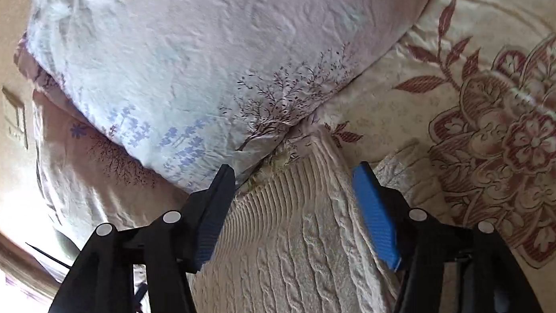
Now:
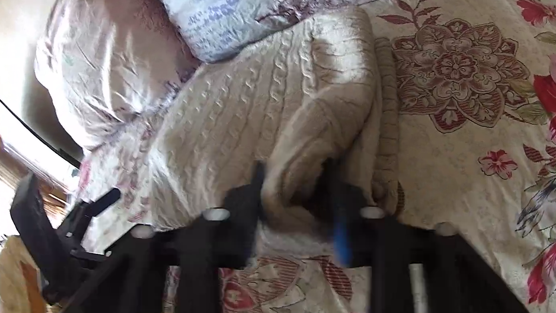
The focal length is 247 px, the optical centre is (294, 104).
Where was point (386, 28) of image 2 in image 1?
[412, 107]
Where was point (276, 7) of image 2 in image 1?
[253, 129]
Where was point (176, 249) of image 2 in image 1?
on the gripper
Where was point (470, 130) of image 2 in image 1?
out of view
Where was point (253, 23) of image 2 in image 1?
[236, 154]
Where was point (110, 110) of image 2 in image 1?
hidden
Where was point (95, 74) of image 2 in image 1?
hidden
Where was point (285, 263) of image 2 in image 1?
out of view
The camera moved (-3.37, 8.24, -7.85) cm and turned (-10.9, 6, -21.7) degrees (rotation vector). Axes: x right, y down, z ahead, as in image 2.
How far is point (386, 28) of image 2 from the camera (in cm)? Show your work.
In image 1: (412, 107)
Lens distortion: too large to triangulate
Depth ≈ 24.9 cm
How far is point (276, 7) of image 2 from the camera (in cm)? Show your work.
In image 1: (253, 129)
Lens distortion: too large to triangulate
Depth ≈ 28.7 cm
